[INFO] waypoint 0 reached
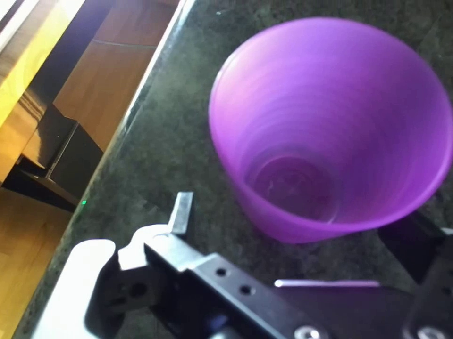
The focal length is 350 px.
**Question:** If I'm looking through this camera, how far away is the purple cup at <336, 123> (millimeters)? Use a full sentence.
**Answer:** Seen from the camera, the purple cup at <336, 123> lies at a depth of 162 mm.

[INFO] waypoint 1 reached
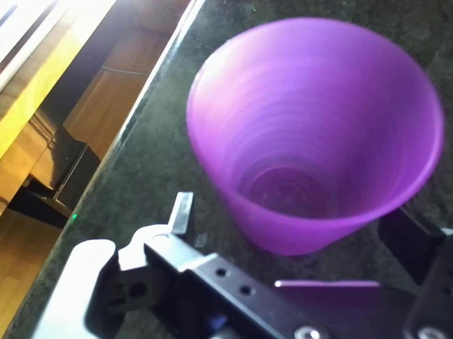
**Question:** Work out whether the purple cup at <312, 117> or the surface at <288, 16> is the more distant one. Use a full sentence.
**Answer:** Between the purple cup at <312, 117> and the surface at <288, 16>, the greater distance from the camera belongs to the surface at <288, 16>.

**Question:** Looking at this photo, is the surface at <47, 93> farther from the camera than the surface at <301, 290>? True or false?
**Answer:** True.

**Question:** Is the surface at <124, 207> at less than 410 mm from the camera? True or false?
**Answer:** True.

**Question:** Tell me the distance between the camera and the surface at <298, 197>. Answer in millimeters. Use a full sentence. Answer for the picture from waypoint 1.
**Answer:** Along the camera's viewing axis, the surface at <298, 197> is 180 mm out.

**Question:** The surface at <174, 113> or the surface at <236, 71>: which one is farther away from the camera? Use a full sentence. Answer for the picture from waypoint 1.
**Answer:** From the camera's viewpoint, the farther of the surface at <174, 113> and the surface at <236, 71> is the surface at <174, 113>.

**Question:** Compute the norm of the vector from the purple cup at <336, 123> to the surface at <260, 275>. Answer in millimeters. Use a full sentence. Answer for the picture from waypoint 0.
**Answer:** The straight-line distance between the purple cup at <336, 123> and the surface at <260, 275> is 83 mm.

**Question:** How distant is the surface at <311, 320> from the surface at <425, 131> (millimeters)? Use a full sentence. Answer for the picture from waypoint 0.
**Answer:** The real-world distance between the surface at <425, 131> and the surface at <311, 320> is approximately 77 mm.

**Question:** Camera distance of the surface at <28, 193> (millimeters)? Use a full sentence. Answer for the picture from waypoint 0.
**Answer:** By my estimate, the surface at <28, 193> is 1054 mm from the camera.

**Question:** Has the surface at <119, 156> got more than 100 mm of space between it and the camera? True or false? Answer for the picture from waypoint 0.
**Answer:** True.

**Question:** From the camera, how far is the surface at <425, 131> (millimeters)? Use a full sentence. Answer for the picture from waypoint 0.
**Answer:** The camera's distance to the surface at <425, 131> comes out to 115 mm.

